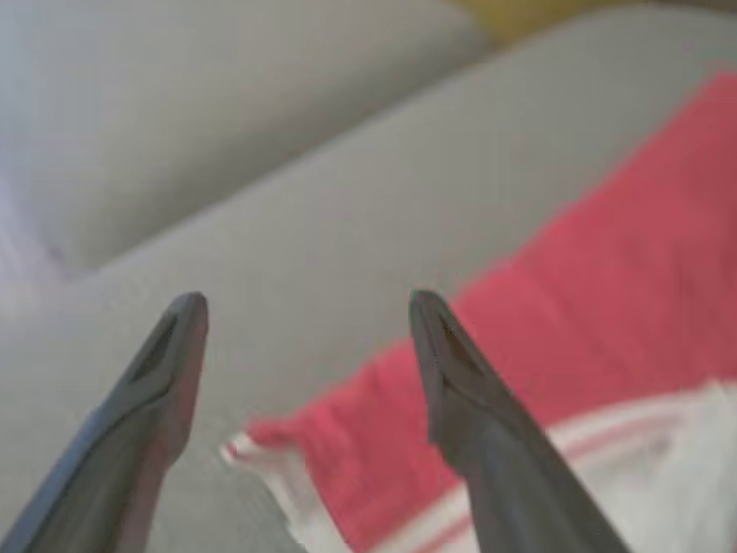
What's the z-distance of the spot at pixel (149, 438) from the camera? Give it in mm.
70
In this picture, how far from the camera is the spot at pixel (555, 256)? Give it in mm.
262
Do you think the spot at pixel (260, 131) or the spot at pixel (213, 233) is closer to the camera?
spot at pixel (213, 233)
